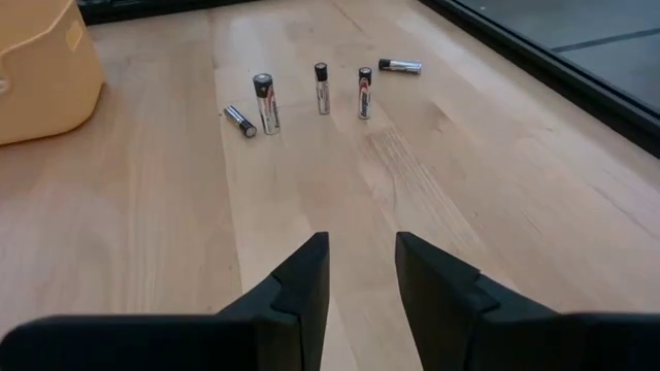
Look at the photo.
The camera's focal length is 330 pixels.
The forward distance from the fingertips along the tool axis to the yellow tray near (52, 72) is 17.4 cm.
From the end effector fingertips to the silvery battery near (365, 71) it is 18.1 cm.
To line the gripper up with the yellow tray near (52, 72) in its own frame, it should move 22.8 cm to the left and 4.7 cm up.
